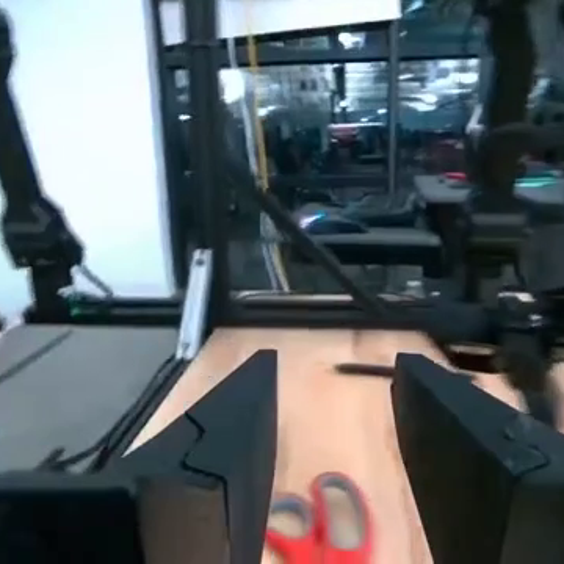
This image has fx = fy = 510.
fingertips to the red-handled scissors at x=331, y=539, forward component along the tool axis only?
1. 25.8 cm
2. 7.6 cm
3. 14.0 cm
3
